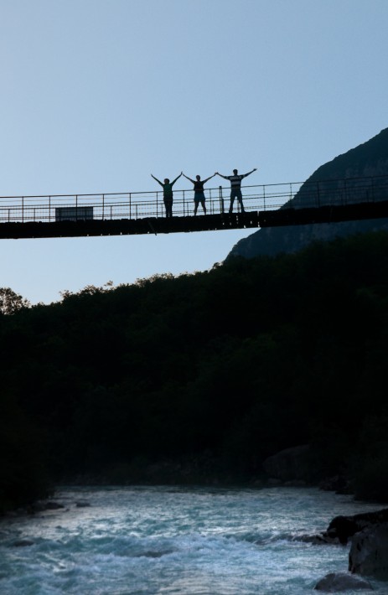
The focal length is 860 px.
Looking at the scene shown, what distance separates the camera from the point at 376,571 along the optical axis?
1566cm

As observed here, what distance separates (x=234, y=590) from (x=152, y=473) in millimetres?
35223

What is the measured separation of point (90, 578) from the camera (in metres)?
16.7

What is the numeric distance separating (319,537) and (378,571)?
13.9ft

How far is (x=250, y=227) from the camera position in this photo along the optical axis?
3031 centimetres

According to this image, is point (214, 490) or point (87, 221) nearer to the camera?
point (87, 221)

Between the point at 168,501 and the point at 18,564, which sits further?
the point at 168,501

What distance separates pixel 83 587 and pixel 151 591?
1423mm

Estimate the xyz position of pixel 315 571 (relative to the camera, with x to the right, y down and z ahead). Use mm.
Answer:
(2305, 5206, 16266)

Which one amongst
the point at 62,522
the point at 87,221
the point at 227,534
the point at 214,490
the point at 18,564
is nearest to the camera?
the point at 18,564

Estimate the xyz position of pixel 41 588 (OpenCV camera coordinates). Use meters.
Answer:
(-2.81, 5.36, 15.78)

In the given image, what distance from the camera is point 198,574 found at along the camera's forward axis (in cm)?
1670

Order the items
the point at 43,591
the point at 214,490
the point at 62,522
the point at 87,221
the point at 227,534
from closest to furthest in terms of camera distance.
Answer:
the point at 43,591 < the point at 227,534 < the point at 62,522 < the point at 87,221 < the point at 214,490

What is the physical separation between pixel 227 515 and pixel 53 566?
30.3 ft

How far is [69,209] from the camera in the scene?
103 ft

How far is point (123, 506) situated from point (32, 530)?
740 centimetres

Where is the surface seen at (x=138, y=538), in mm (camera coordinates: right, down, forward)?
(-1409, 6138, 21844)

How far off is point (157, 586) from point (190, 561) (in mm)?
2694

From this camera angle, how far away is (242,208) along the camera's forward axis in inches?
1197

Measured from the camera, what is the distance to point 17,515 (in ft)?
92.9

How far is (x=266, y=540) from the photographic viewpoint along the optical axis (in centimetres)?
2080

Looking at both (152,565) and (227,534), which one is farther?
(227,534)

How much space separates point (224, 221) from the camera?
99.5 feet
